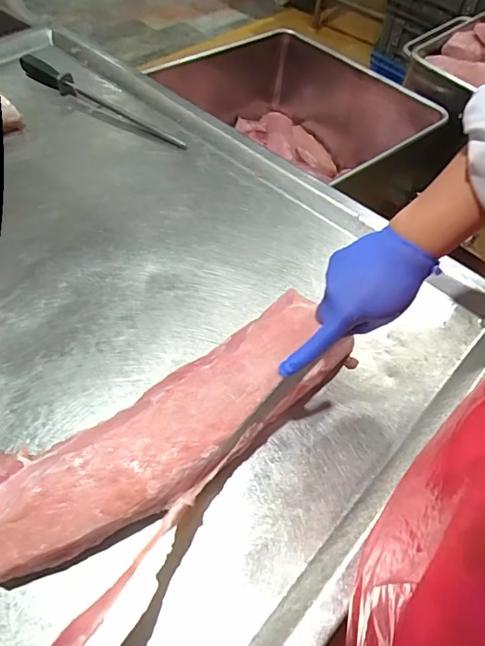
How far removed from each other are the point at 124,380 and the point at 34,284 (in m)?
0.209

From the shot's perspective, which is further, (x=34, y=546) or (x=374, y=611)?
(x=34, y=546)

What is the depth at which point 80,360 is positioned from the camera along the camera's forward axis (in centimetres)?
56.9

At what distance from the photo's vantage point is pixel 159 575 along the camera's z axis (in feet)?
1.438

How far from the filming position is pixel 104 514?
419 mm

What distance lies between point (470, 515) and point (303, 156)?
1.463 meters

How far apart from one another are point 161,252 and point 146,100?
14.84 inches

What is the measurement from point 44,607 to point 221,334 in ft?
1.125

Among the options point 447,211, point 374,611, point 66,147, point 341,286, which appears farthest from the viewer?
point 66,147

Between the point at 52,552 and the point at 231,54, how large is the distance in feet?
5.130

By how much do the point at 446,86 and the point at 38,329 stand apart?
139.5 cm

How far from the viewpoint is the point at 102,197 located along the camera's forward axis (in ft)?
2.371

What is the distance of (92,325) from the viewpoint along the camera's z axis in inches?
23.64

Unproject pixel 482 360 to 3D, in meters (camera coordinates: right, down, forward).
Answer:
(0.307, 0.048, 0.579)

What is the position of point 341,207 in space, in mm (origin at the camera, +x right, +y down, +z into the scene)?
(158, -184, 722)

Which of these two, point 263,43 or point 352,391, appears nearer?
point 352,391

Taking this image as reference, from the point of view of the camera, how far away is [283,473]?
498 mm

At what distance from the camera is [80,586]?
1.430ft

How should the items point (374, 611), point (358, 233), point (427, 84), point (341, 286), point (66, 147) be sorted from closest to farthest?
point (374, 611), point (341, 286), point (358, 233), point (66, 147), point (427, 84)

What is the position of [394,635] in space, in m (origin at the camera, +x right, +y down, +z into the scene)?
(0.090, 0.185, 0.268)

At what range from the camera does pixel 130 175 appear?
0.757 meters

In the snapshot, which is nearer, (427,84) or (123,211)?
(123,211)

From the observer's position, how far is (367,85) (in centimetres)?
139.2
